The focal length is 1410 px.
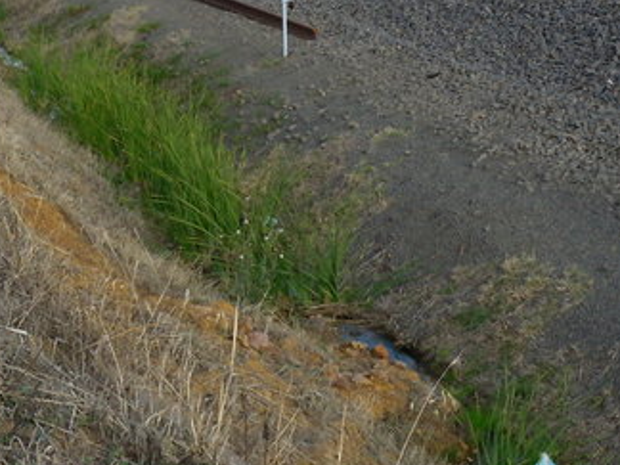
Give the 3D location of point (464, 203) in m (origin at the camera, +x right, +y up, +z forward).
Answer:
(1.18, 0.22, 10.80)

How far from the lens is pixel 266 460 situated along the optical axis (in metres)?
4.67

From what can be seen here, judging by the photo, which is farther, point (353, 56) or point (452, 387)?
point (353, 56)

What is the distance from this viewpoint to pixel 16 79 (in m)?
17.5

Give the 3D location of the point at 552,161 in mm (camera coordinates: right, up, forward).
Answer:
(1905, 558, 11096)

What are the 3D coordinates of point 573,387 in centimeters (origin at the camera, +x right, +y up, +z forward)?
(151, -89, 821)

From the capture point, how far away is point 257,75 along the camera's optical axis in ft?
50.7

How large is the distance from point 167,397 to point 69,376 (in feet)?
1.21

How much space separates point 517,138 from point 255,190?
226 cm

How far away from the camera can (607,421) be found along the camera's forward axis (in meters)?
7.80

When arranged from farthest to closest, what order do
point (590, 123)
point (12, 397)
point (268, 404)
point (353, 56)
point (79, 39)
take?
1. point (79, 39)
2. point (353, 56)
3. point (590, 123)
4. point (268, 404)
5. point (12, 397)

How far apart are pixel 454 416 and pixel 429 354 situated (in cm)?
115

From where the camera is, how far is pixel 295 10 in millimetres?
17701

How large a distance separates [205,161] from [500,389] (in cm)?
442

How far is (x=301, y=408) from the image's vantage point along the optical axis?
694 cm

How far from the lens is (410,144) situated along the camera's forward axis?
12.3m

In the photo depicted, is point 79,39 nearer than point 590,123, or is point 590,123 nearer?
point 590,123

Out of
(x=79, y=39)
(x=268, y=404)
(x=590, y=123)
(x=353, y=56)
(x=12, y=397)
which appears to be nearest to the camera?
(x=12, y=397)

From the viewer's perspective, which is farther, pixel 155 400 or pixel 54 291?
pixel 54 291

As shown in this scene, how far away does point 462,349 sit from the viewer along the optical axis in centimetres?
919

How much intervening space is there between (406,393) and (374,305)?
176cm

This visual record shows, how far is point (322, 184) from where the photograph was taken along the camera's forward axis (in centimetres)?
1226

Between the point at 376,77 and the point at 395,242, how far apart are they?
3.90 m
